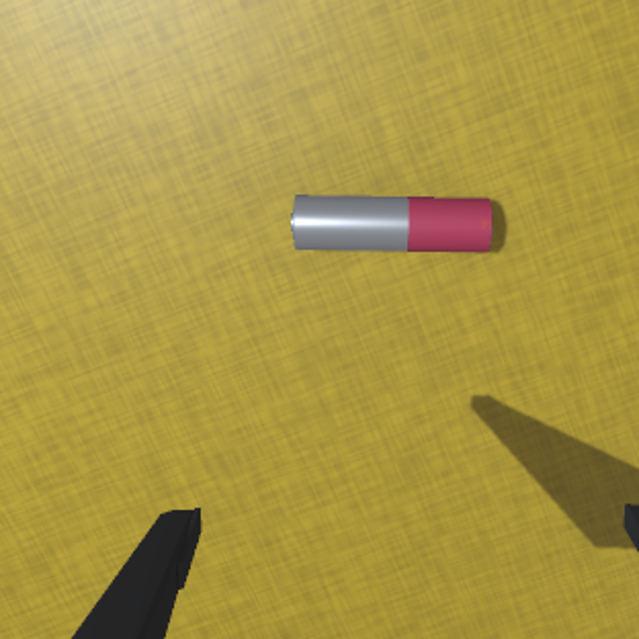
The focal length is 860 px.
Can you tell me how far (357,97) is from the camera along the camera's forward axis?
0.283 m

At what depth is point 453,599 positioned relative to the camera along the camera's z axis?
0.337m

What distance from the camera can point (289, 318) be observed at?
1.009 ft

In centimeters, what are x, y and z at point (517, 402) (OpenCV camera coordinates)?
(7.3, 3.0, 31.2)

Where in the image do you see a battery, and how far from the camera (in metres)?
[392,224], 0.277 metres

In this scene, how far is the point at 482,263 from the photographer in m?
0.297

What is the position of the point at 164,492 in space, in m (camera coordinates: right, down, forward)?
(-0.057, 0.064, 0.330)

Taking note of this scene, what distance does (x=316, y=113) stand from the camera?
28.6cm

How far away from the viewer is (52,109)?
291mm

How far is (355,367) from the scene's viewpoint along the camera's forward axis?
311mm

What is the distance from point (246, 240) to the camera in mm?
300
